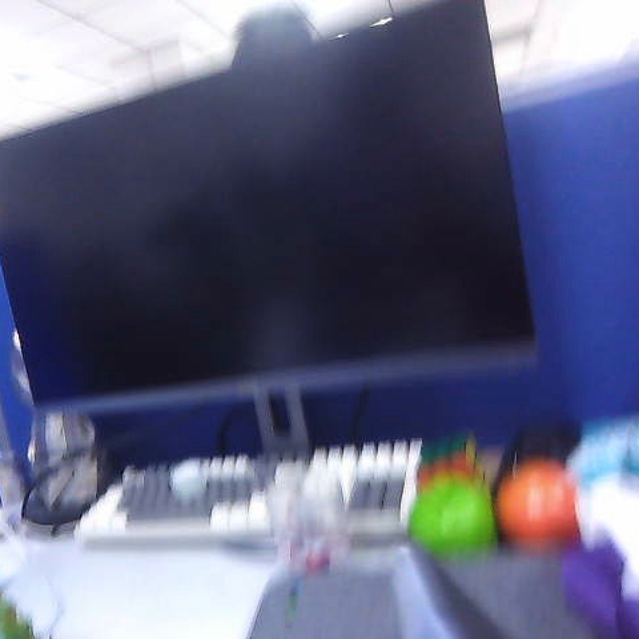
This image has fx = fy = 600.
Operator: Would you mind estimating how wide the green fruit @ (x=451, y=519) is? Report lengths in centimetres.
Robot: Best guess: 7.5 centimetres.
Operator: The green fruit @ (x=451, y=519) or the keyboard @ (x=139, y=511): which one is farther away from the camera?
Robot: The keyboard is more distant.
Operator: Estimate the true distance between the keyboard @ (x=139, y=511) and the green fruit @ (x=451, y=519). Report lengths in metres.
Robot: About 0.409 metres apart.
